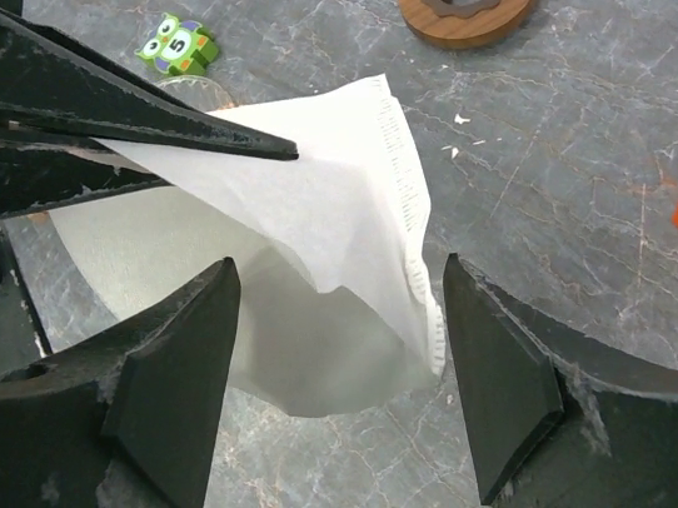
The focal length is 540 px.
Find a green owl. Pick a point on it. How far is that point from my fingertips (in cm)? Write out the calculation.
Where the fingertips would meet: pixel (340, 270), depth ~ 15.0 cm
Green owl: pixel (182, 50), depth ~ 46.5 cm
Ahead = object depth - fingertip depth = 46.5 - 15.0 = 31.5 cm
Right of the fingertips ~ -14.0 cm
Down from the fingertips ~ -15.4 cm
Straight-line distance = sqrt(ahead**2 + right**2 + down**2) = sqrt(31.5**2 + (-14.0)**2 + (-15.4)**2) = 37.8 cm
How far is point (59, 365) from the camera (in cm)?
7.7
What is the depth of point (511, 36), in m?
0.383
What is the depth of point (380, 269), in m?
0.138
